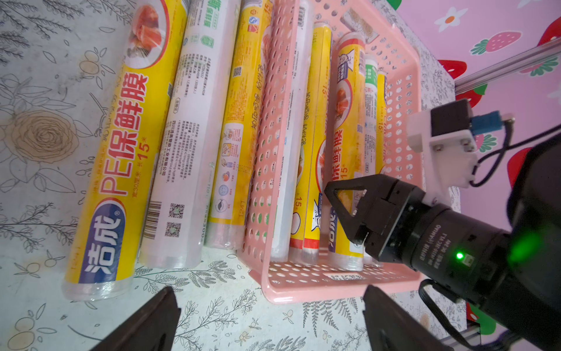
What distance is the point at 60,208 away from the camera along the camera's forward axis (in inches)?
6.00

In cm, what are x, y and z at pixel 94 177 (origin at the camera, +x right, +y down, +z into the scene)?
(-13.0, -0.3, 14.1)

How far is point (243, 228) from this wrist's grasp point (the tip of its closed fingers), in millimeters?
99

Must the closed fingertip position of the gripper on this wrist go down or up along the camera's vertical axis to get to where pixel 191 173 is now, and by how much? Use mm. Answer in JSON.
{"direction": "up", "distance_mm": 56}

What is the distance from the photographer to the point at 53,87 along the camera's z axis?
15.7 centimetres

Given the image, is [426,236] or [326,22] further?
[326,22]

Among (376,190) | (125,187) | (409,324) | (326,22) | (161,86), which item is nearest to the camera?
(409,324)

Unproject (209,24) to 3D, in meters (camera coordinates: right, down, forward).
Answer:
(-0.060, -0.136, 0.182)

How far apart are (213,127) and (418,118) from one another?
204 mm

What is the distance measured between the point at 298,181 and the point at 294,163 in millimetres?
30

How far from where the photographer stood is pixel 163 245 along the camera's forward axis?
0.15 meters

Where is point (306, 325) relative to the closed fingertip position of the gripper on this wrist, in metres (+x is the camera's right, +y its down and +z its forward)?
(0.042, 0.129, 0.163)

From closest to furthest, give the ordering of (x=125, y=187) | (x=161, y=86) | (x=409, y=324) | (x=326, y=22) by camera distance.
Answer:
(x=409, y=324) < (x=125, y=187) < (x=161, y=86) < (x=326, y=22)

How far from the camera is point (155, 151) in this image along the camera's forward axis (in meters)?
0.16

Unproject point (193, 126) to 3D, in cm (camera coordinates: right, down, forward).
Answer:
(-6.9, -4.3, 16.6)

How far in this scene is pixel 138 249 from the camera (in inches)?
6.12

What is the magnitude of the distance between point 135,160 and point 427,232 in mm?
241

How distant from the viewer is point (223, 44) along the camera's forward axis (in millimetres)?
188

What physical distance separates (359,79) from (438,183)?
0.17m

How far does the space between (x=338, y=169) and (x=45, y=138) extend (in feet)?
0.93

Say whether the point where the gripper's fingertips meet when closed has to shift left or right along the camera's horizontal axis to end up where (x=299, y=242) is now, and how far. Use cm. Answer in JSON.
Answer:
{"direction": "right", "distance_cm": 2.9}

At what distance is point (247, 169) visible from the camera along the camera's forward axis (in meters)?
0.19

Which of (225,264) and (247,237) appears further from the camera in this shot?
(225,264)

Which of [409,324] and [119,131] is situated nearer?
[409,324]

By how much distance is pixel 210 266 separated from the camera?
0.670ft

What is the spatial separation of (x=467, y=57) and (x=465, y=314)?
0.70 meters

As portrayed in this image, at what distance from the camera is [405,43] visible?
303 mm
